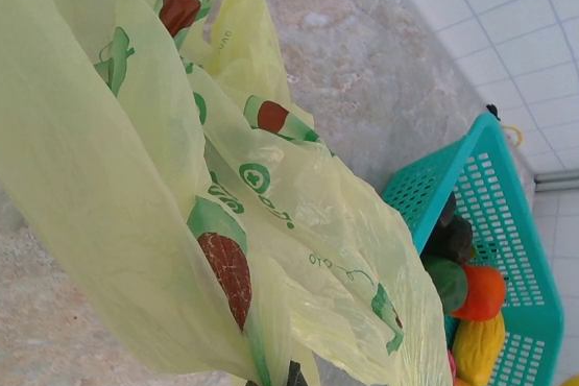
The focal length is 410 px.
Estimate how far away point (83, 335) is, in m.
0.255
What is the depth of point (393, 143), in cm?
47.2
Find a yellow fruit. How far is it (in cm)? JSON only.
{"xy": [480, 339], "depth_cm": 50.0}
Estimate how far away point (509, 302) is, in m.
0.566
